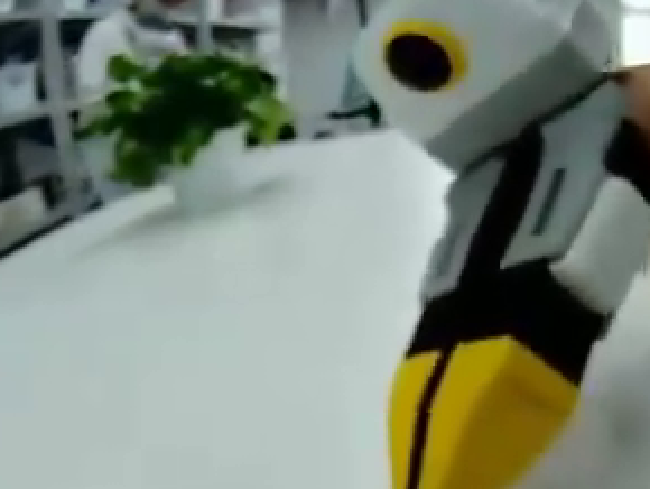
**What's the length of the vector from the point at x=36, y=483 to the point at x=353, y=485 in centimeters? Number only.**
17.4

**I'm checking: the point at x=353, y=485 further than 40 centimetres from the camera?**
No

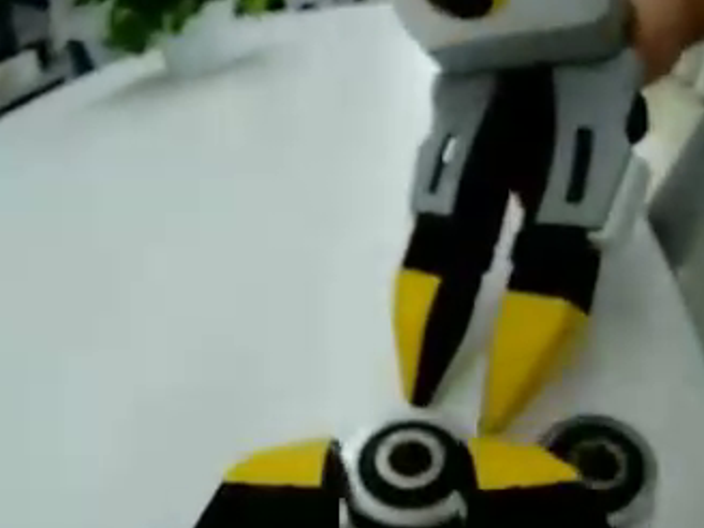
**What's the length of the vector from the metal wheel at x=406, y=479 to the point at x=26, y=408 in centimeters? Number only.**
17.9

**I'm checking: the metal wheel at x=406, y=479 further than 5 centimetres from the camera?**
Yes

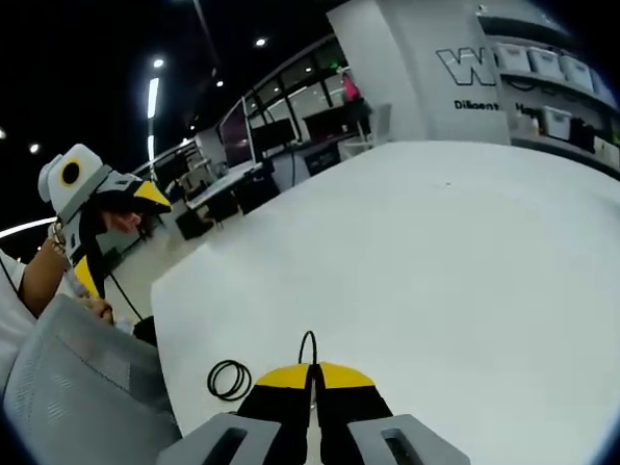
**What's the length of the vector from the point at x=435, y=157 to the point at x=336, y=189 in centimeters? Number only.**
35.1

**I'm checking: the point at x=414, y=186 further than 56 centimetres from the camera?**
No

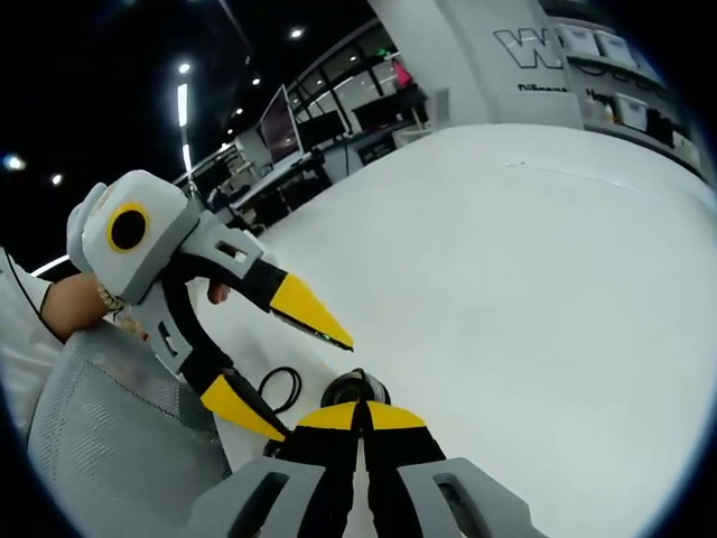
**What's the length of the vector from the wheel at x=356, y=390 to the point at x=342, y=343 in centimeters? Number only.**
3.8

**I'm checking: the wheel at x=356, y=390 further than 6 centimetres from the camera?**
Yes

